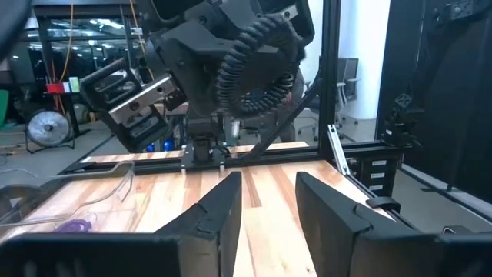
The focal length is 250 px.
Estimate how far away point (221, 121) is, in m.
0.67
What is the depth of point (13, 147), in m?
3.57
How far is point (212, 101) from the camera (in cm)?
17.2
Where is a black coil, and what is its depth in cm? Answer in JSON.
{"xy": [270, 31], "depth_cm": 10.9}
